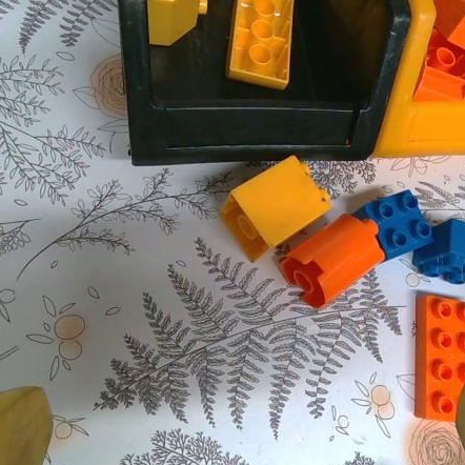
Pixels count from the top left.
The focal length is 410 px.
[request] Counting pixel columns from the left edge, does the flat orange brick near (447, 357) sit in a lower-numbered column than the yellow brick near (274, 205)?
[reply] No
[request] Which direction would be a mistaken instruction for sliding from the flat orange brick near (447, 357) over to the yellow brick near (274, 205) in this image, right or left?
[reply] Right
